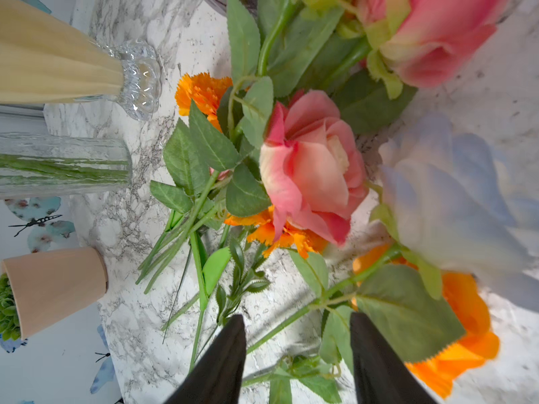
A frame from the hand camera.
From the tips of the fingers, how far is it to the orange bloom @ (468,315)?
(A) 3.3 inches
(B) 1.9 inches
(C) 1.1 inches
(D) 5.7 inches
(A) 3.3 inches
